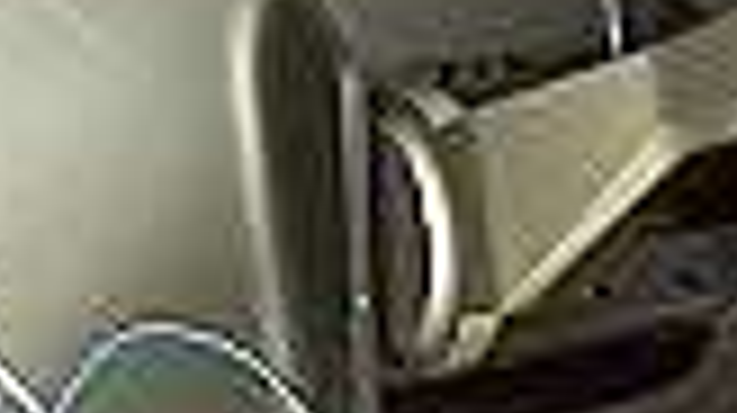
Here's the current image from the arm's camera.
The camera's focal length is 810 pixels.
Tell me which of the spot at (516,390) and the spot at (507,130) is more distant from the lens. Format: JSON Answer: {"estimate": "spot at (516,390)"}
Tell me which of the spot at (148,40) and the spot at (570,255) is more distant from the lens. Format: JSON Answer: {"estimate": "spot at (148,40)"}
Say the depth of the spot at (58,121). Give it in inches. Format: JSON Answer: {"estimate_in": 13.2}
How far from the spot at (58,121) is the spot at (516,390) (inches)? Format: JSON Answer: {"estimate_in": 10.5}
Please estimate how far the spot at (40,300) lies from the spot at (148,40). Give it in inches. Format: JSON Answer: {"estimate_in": 4.8}
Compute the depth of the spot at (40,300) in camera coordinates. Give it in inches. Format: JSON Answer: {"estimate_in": 12.8}
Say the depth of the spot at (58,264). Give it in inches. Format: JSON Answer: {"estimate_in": 13.0}
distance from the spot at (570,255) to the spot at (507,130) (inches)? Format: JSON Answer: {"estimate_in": 1.9}
